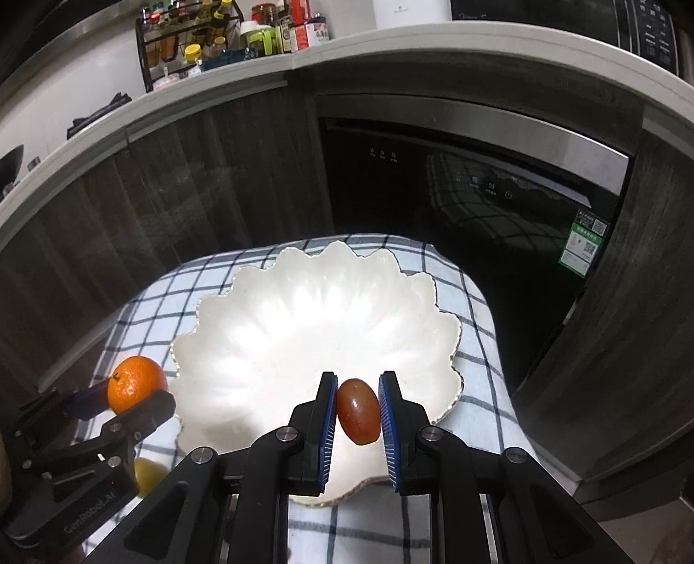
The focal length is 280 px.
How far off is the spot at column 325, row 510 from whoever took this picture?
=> ~18.0 cm
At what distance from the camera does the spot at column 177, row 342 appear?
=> ~26.0 cm
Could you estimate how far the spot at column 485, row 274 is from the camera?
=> ~44.0 cm
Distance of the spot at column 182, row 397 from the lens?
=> ~22.5 cm
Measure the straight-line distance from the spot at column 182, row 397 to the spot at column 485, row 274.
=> ~46.9 cm
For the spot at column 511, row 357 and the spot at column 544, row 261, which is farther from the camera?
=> the spot at column 511, row 357
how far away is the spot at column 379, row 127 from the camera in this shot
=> ~45.6 cm
